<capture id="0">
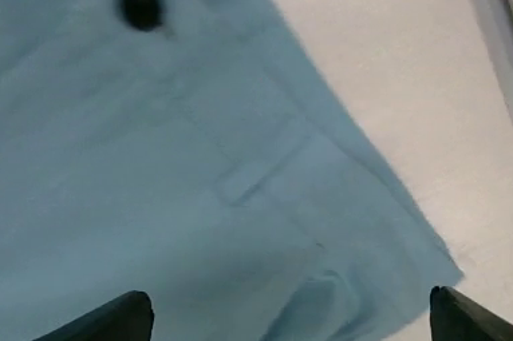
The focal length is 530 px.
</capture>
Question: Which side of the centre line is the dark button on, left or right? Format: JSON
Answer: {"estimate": "left"}

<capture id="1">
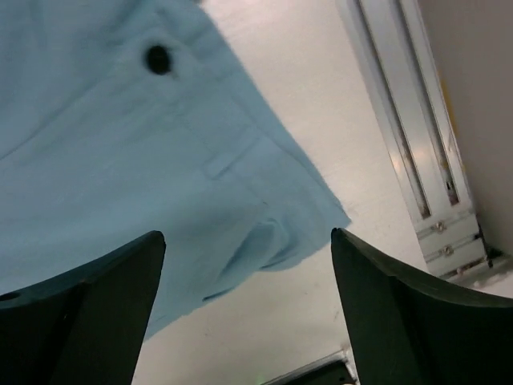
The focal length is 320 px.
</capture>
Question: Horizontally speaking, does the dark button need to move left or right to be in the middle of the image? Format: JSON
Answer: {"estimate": "right"}

